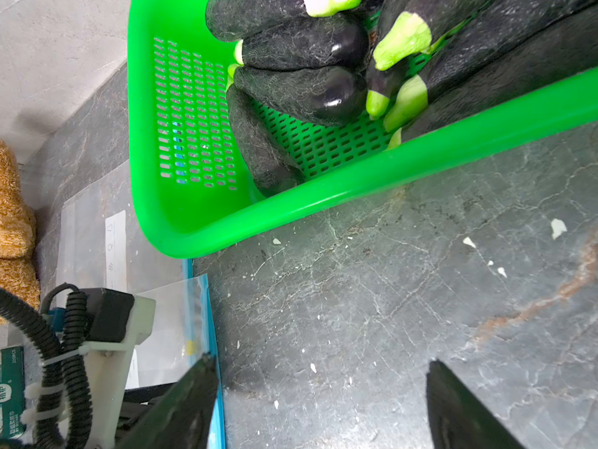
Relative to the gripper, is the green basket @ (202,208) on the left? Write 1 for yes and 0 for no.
1

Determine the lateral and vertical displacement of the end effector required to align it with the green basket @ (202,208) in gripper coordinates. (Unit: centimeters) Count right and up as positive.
(-10.4, -2.1)

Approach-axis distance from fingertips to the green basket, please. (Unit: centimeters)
15.5

